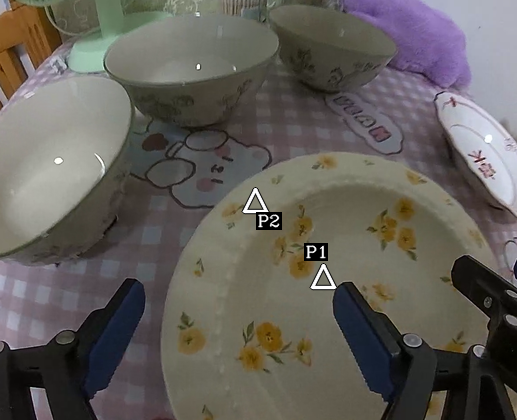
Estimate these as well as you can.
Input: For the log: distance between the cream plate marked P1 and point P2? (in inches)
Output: It comes to 2.3 inches.
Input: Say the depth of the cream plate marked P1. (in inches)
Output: Approximately 5.8 inches.
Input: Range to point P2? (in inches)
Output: It's roughly 5.5 inches from the lens.
